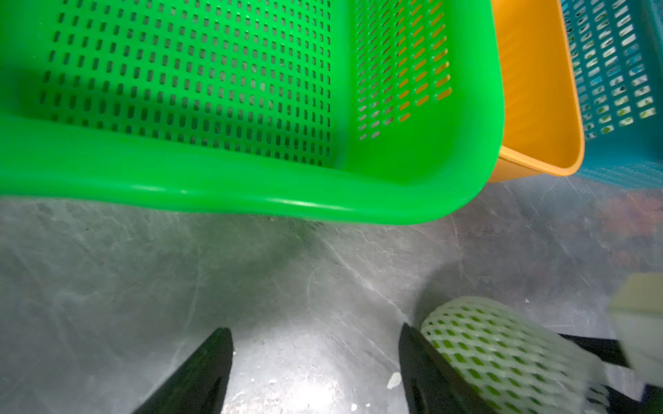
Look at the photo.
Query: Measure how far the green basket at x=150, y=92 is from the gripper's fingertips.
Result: approximately 0.161 m
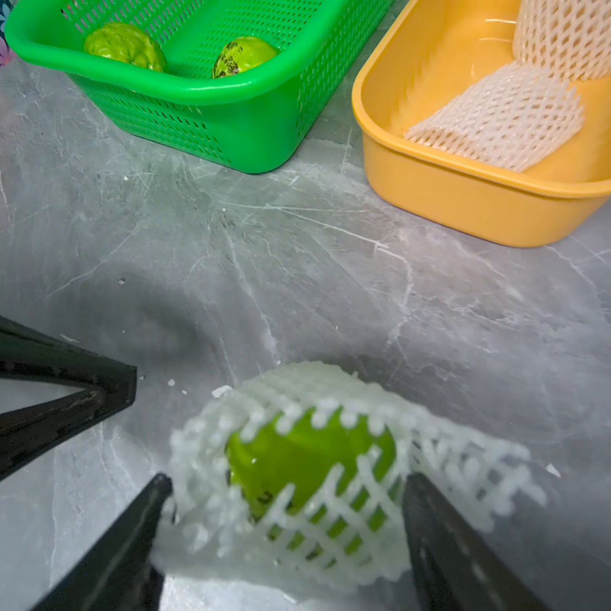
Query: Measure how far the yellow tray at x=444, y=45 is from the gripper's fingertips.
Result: approximately 0.361 m
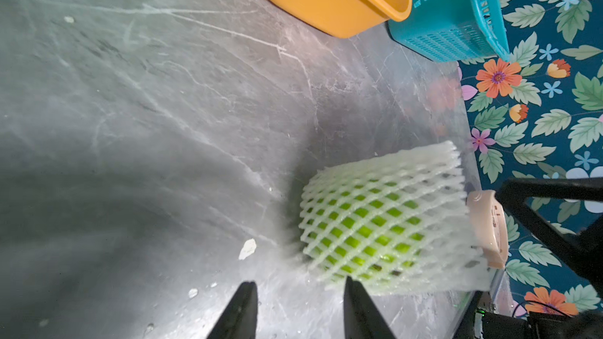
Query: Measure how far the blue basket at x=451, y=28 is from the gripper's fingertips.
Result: approximately 0.333 m
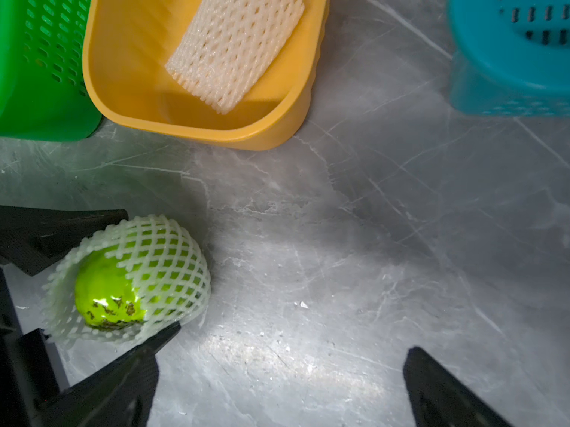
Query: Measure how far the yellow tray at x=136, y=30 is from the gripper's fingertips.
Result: approximately 0.242 m
